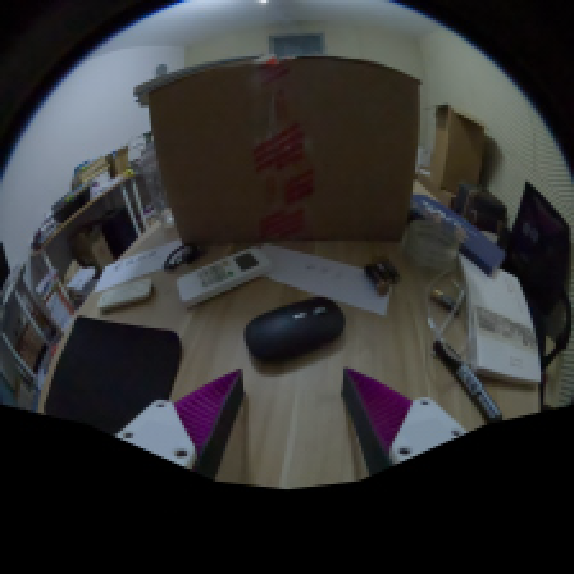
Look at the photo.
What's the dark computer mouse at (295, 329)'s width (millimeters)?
49 millimeters

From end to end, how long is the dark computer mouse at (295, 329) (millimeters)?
99 millimeters

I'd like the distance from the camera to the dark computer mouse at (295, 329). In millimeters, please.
209 millimeters

